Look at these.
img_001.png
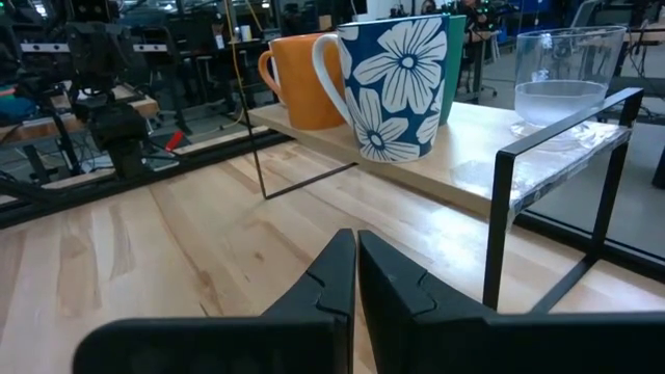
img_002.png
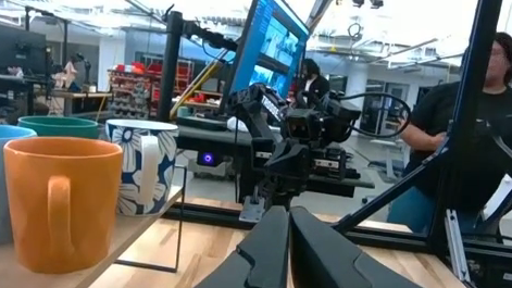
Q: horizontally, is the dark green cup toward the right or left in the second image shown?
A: left
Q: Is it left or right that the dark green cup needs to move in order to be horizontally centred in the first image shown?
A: left
